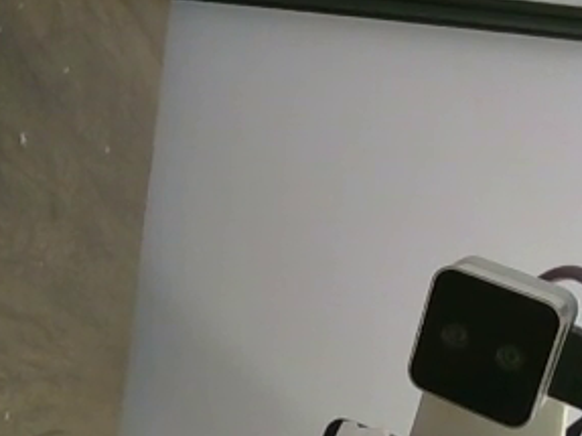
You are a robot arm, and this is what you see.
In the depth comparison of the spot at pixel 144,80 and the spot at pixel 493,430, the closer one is the spot at pixel 493,430.
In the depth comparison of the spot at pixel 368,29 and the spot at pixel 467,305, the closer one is the spot at pixel 467,305.
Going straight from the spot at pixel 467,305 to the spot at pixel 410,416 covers 61 centimetres.
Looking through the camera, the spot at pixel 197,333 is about 83 centimetres away.
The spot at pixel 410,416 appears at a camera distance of 81 centimetres.
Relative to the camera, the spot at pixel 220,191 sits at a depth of 86 centimetres.
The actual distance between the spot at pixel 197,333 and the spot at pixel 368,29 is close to 38 centimetres.
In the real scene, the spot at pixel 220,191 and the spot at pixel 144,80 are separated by 14 centimetres, point to point.
